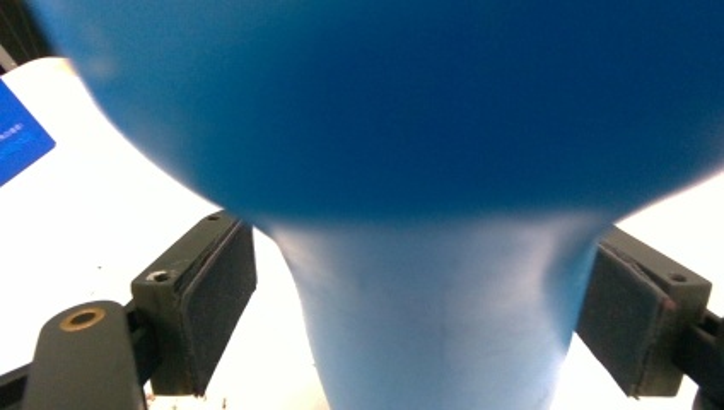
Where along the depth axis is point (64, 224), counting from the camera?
0.238 meters
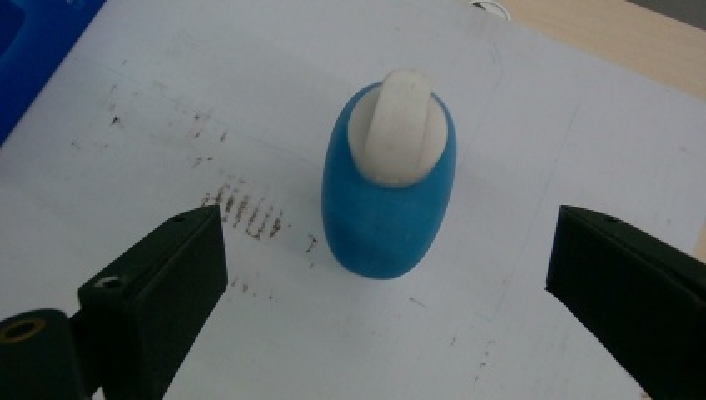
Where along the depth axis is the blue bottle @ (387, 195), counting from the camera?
0.174 meters
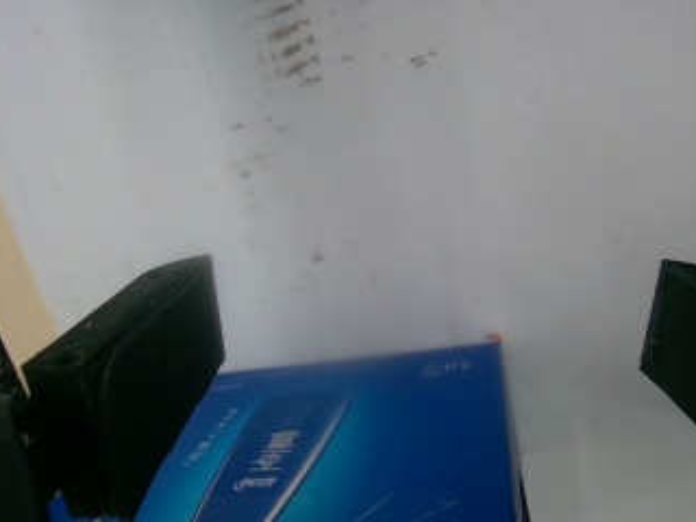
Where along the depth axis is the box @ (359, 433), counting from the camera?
0.258 meters
